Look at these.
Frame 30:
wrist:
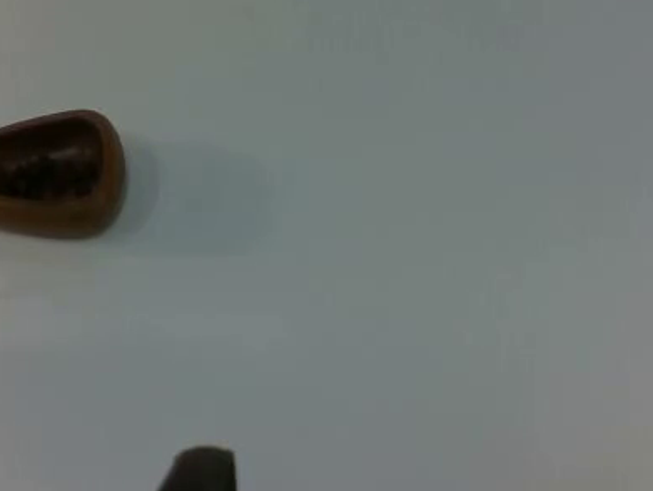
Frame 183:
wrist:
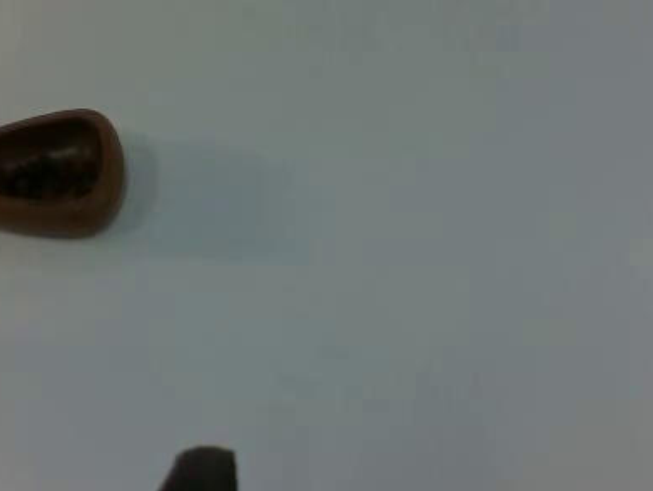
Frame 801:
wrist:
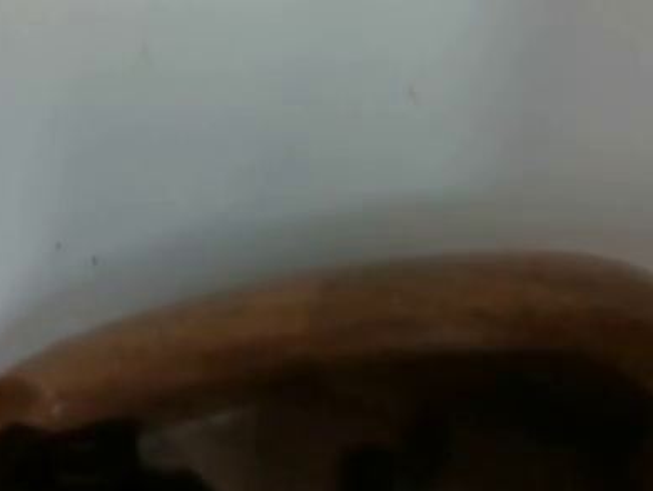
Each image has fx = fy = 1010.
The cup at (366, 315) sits eleven centimetres from the camera.
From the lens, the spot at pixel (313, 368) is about eleven centimetres away.
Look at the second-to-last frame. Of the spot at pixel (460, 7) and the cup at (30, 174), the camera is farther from the spot at pixel (460, 7).
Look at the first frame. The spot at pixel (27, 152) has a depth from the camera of fifty-two centimetres.
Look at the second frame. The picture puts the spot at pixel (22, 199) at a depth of fifty centimetres.
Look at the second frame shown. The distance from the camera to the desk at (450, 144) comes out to fifty-five centimetres.
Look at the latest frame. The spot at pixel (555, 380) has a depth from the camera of eleven centimetres.
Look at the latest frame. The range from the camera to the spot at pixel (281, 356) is eleven centimetres.
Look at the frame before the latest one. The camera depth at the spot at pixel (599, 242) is fifty centimetres.
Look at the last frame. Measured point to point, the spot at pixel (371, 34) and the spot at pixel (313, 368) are four centimetres apart.
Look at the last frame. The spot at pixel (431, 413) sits eleven centimetres from the camera.
